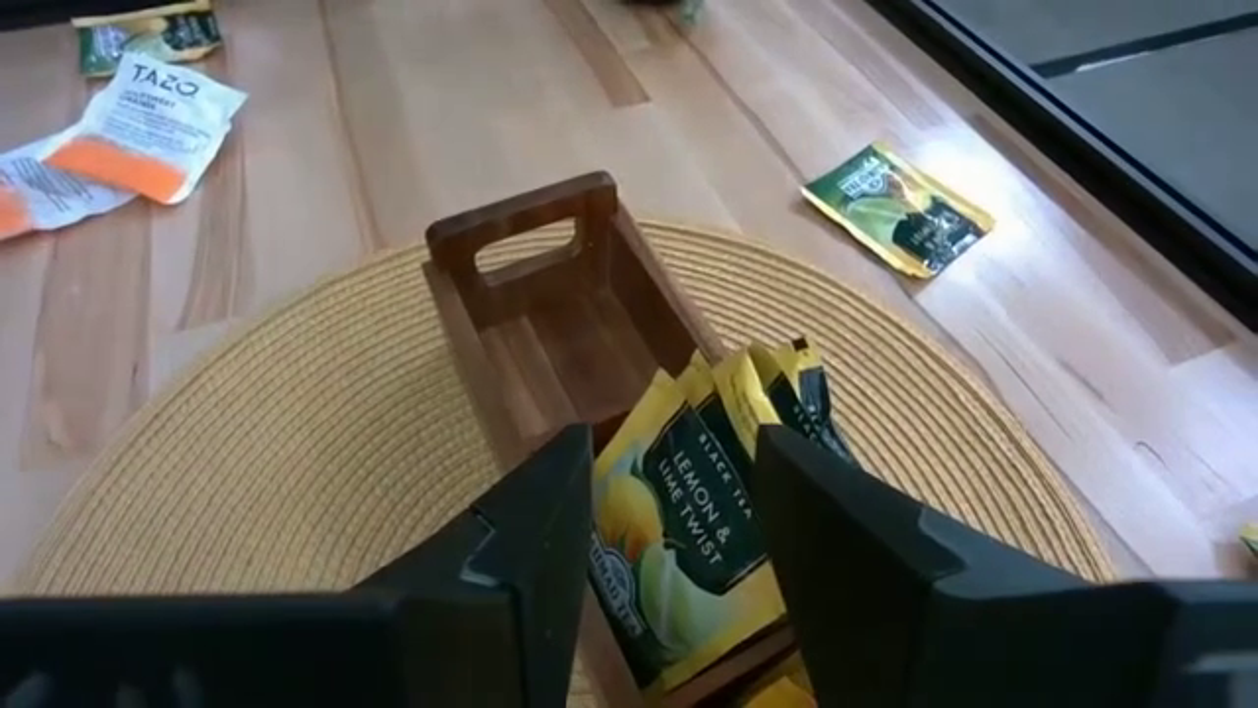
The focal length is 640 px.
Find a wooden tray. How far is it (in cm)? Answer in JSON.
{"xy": [565, 323], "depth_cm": 26.5}
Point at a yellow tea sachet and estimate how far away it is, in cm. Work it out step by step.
Location: (897, 209)
Opposite edges: (834, 170), (960, 254)
Apparent span = √((960 − 834)² + (254 − 170)²) = 151 px
Physical span ≈ 7.4 cm
Depth = focal length × physical span ÷ apparent span = 640 × 7.4 ÷ 151 = 31.4 cm
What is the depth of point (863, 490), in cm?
8.0
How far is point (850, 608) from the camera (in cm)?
7.4
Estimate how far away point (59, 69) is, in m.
0.367
